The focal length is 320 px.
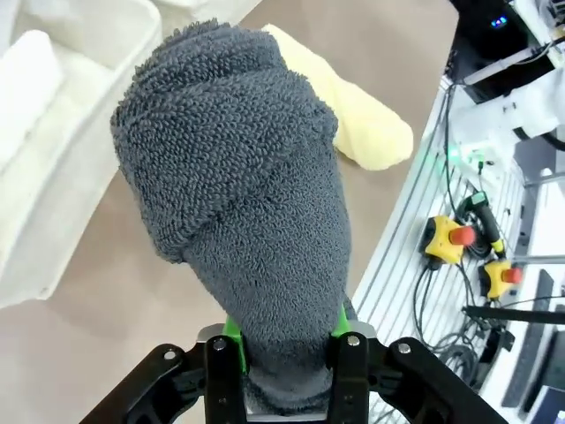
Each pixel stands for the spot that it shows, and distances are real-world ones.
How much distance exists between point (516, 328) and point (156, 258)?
0.889 m

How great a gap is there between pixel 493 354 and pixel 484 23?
1.904 metres

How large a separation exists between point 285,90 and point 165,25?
273 mm

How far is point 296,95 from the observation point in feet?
0.278

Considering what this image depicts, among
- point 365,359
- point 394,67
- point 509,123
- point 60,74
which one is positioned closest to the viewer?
point 365,359

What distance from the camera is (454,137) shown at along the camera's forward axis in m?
0.675

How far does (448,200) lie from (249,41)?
690 millimetres

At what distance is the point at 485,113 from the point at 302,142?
0.712 meters

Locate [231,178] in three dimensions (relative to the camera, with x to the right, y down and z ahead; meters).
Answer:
(-0.013, -0.010, 0.084)

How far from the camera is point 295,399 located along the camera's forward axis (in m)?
0.127

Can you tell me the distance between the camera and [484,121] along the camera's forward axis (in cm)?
60.1

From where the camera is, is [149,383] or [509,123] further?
[509,123]

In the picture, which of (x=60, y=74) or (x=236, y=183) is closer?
(x=236, y=183)

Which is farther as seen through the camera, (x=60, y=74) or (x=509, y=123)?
(x=509, y=123)

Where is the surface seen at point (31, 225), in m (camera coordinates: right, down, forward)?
(-0.175, 0.006, 0.175)

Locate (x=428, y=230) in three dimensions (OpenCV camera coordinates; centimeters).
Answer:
(30.5, 2.9, 61.8)

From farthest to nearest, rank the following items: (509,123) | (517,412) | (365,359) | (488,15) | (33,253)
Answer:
(488,15)
(517,412)
(509,123)
(33,253)
(365,359)

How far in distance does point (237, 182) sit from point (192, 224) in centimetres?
1.8

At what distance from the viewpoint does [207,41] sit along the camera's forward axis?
0.083 m

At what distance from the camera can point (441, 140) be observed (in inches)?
26.37

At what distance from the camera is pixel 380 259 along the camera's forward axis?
580mm

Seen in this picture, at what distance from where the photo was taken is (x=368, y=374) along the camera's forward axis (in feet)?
0.315

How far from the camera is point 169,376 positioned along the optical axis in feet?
0.301
